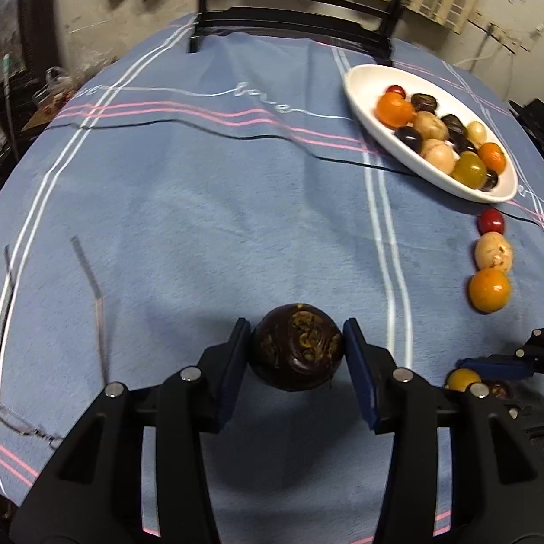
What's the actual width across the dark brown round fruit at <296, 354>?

0.040 m

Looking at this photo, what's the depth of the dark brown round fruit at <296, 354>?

0.102 m

